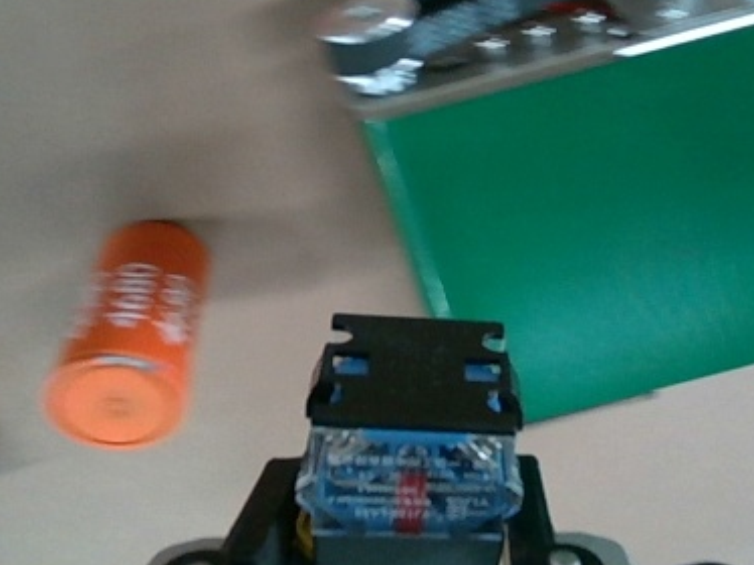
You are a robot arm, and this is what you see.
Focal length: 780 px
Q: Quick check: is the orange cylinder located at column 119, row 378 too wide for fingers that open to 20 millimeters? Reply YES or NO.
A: YES
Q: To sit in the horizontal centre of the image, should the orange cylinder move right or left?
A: right
